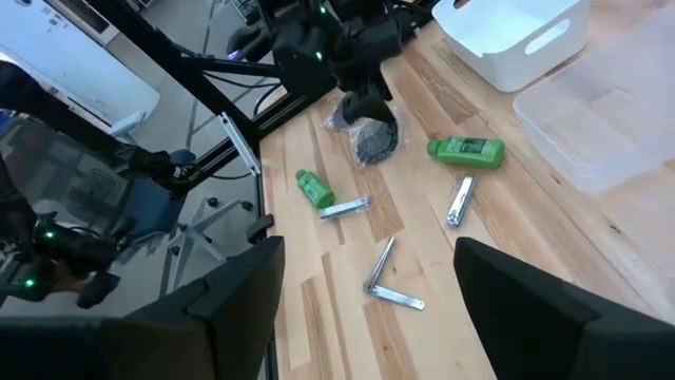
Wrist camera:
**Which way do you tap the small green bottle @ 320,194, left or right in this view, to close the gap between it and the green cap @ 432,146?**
right

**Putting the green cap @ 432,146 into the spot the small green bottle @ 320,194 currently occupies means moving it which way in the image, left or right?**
left

